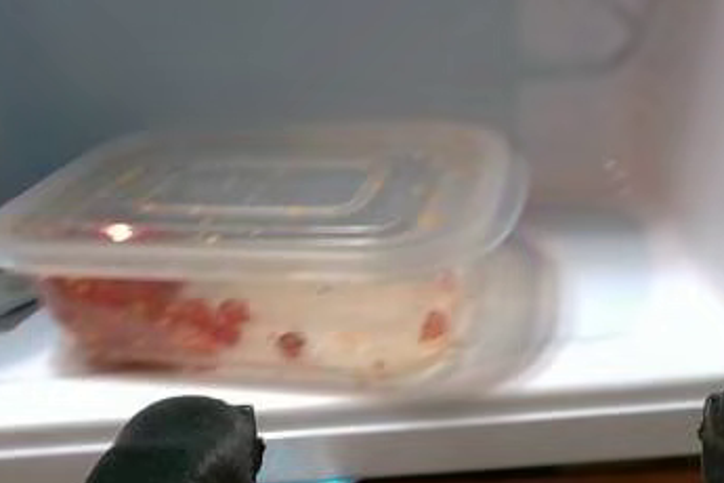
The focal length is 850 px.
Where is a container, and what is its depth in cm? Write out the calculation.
Location: (229, 208)
Edges: (12, 264), (496, 248)
Size in the image = √((496 − 12)² + (264 − 248)²) = 484 px
Real size ≈ 17.9 cm
Distance from the camera = focal length × real size ÷ size in the image = 850 × 17.9 ÷ 484 = 31.4 cm
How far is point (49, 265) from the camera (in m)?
0.313
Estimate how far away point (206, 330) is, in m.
0.322
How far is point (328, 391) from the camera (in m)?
0.300
